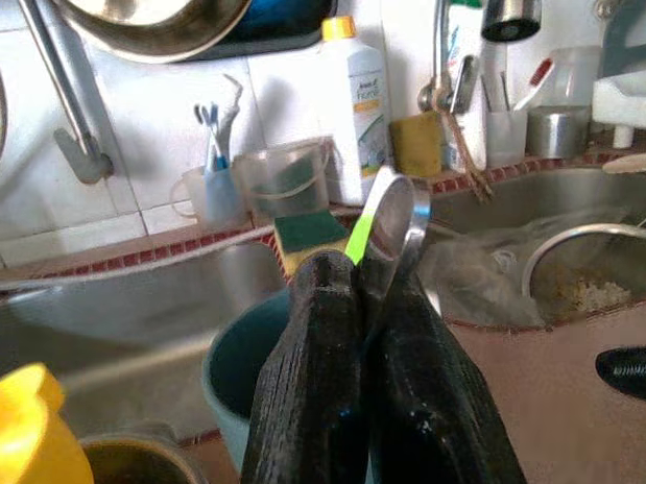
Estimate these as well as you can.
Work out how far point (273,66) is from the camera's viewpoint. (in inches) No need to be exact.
22 inches, roughly.
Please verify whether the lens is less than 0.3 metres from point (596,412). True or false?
true
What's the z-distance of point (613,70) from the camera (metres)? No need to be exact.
The depth is 0.61 metres.
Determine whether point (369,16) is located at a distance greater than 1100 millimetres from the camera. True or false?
false
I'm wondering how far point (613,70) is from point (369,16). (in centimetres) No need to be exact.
Estimated: 37 centimetres.
